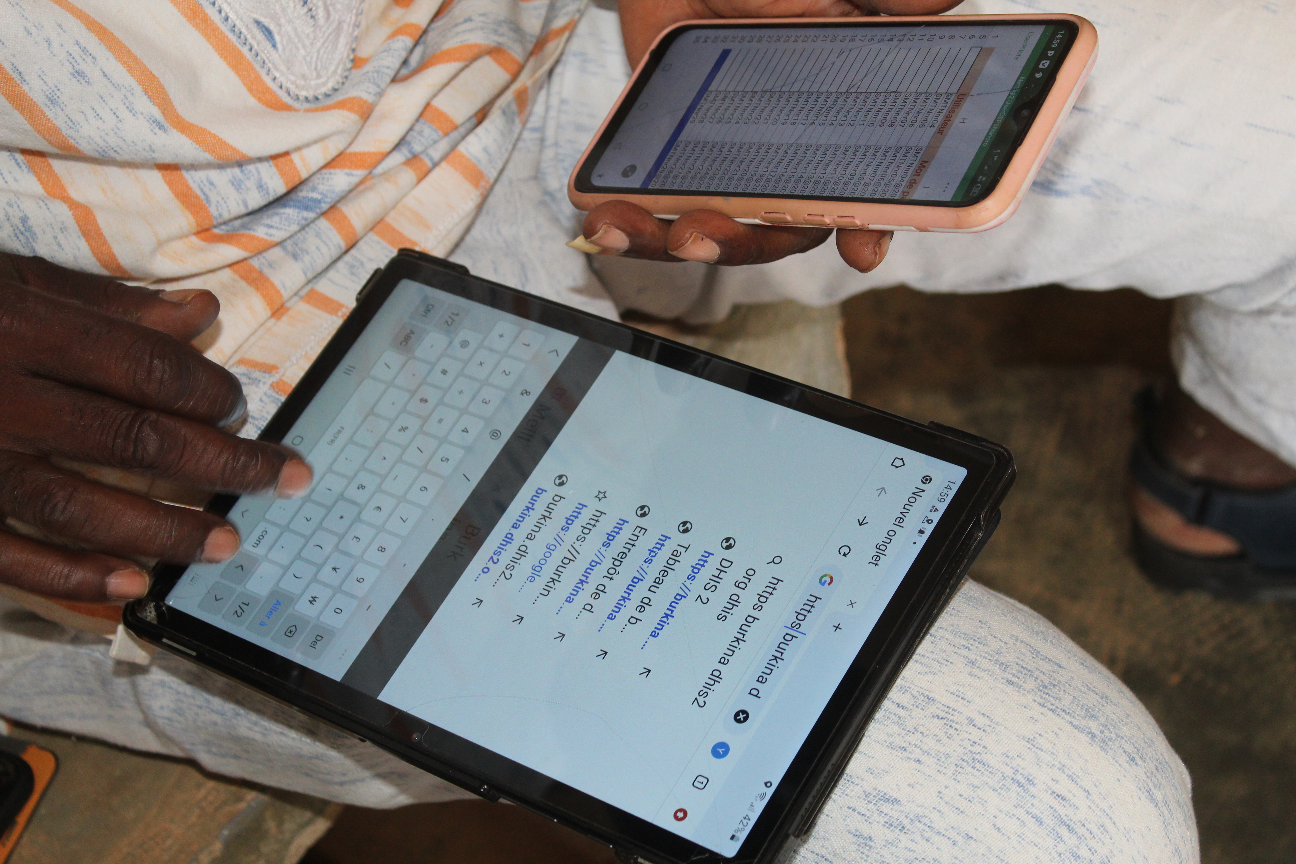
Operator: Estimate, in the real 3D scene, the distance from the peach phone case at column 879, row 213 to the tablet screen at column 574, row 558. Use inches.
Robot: They're about 5.8 in apart.
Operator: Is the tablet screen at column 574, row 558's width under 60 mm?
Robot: no
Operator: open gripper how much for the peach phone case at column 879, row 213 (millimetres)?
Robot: Around 68 mm across.
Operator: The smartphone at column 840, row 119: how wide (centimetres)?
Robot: Roughly 6.9 cm.
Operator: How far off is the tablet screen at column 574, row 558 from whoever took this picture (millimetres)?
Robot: Its depth is about 430 mm.
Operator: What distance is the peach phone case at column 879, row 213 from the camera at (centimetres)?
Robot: 44.5 cm, roughly.
